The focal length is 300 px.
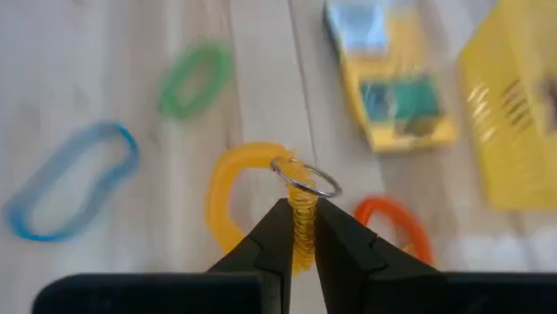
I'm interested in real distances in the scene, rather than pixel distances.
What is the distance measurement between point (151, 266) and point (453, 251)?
182mm

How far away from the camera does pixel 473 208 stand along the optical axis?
20.3 centimetres

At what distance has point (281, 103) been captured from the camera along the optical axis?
7.83 inches

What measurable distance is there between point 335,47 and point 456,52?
0.110 metres

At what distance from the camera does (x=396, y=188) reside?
196 millimetres

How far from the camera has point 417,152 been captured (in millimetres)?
207

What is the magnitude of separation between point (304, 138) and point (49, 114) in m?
0.150

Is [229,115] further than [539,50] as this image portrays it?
No

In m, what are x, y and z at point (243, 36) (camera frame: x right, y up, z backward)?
(-0.024, 0.084, -0.209)

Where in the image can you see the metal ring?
(323, 194)

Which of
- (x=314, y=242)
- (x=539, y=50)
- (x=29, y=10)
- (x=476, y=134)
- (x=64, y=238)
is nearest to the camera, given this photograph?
(x=314, y=242)

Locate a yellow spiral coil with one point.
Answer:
(227, 196)

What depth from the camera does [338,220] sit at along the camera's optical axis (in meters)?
0.085

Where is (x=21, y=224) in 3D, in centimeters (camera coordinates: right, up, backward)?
(-13.0, -3.4, -14.8)

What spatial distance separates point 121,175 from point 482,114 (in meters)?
0.241

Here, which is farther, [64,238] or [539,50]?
[539,50]

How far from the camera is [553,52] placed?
9.51 inches

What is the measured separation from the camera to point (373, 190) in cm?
19.2

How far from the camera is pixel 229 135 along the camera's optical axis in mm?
185
